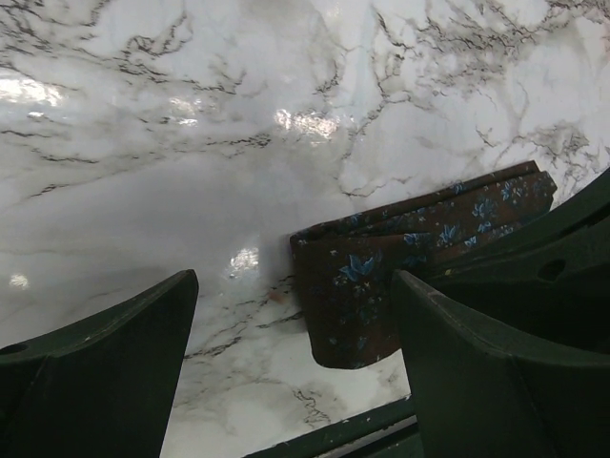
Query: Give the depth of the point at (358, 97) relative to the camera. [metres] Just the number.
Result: 0.205
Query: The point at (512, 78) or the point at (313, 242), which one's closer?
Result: point at (313, 242)
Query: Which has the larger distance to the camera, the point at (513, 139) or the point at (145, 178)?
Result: point at (513, 139)
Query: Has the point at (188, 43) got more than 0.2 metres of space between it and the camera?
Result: nope
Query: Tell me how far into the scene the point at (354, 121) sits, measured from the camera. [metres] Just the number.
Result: 0.206
